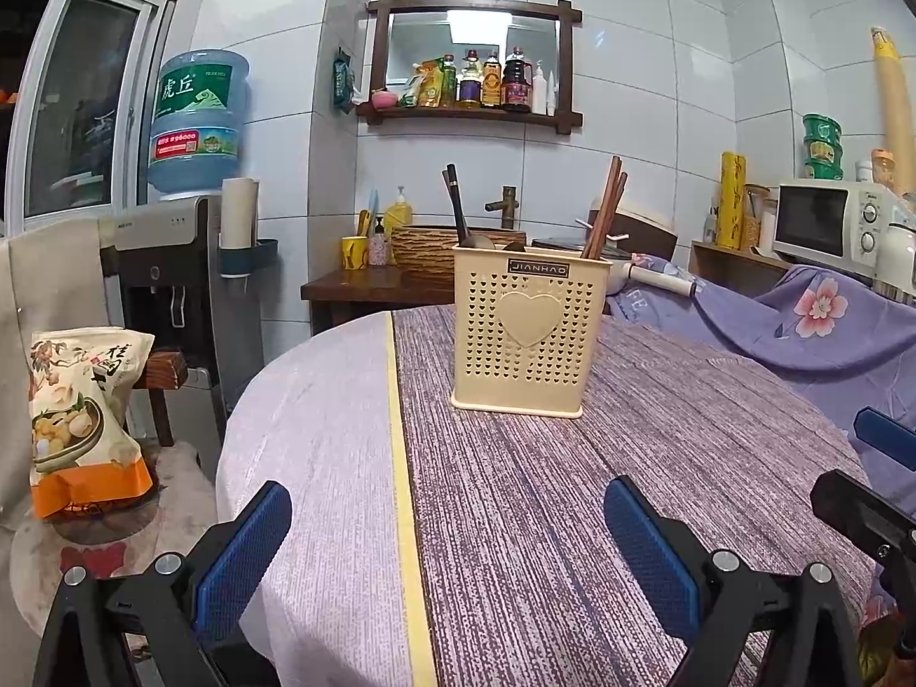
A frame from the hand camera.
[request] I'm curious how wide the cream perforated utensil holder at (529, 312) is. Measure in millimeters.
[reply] 131 mm
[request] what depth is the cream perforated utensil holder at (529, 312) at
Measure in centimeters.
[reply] 33.7 cm
